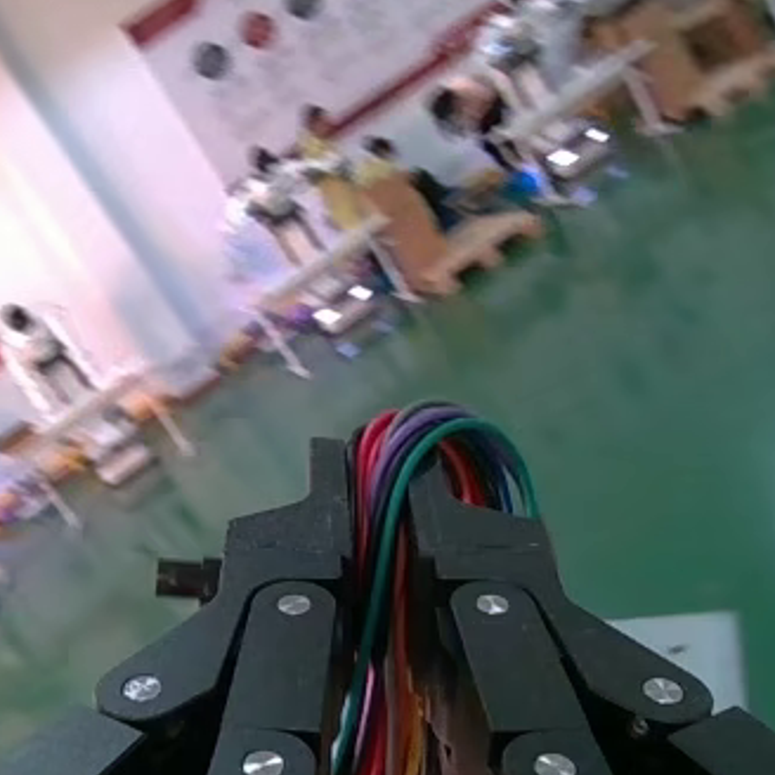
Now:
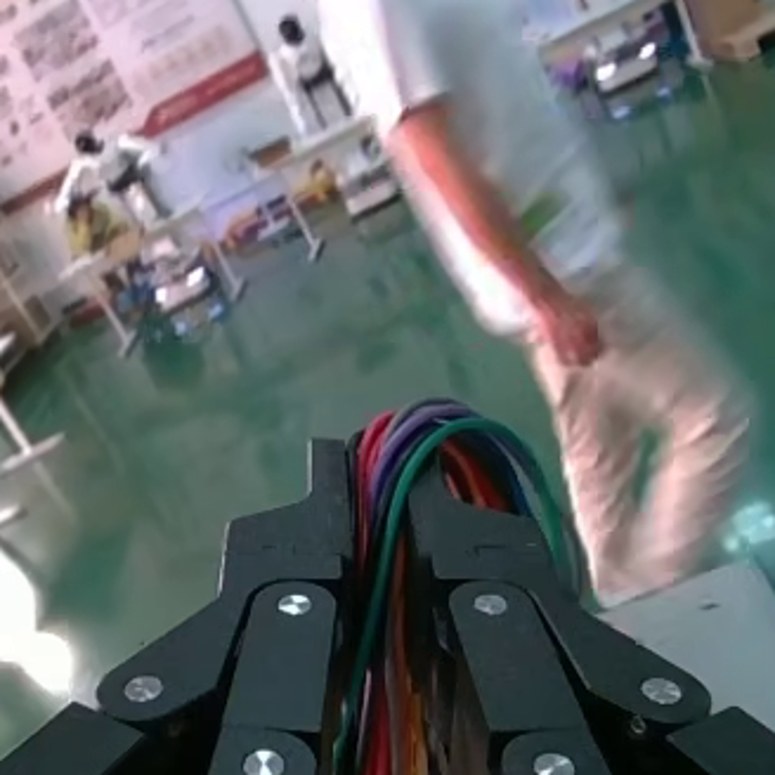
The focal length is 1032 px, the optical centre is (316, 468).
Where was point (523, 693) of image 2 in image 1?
on the gripper
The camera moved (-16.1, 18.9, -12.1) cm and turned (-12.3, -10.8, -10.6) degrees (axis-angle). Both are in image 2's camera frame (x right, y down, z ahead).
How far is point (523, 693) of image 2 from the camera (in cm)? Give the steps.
Match in image 1: it moves with the camera, so can't triangulate
Estimated depth ~ 10.4 cm
